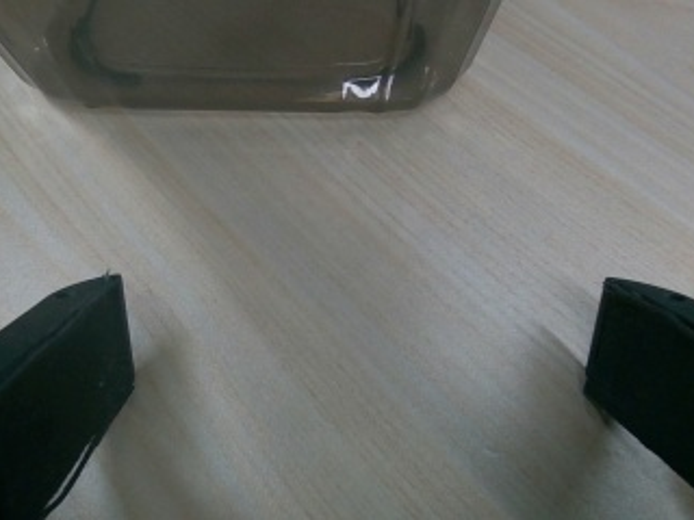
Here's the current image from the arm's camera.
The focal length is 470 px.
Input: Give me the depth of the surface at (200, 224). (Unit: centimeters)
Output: 11.1 cm.
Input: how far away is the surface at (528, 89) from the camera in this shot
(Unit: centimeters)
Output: 13.7 cm.
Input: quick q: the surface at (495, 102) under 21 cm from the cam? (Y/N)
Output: Y.
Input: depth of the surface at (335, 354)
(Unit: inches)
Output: 3.9 in.
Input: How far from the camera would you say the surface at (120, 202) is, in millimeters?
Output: 112 mm.
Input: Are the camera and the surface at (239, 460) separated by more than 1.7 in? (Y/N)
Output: Y.
